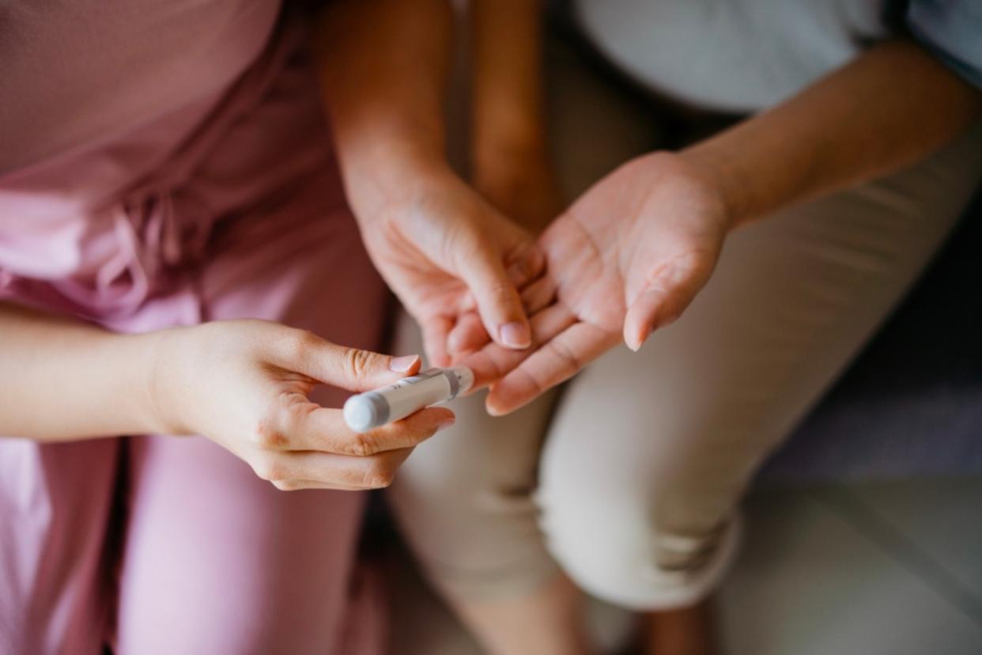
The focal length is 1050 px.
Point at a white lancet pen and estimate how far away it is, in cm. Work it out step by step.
Location: (406, 397)
Edge pixels: (345, 418), (474, 374)
Span in pixels = sqrt((474 - 345)^2 + (418 - 374)^2) = 136 px
Actual span: about 7.5 cm
Depth = focal length * actual span / span in pixels = 1050 * 7.5 / 136 = 57.9 cm
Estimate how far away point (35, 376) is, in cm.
70.3
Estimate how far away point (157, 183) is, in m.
0.772
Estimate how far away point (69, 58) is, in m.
0.661
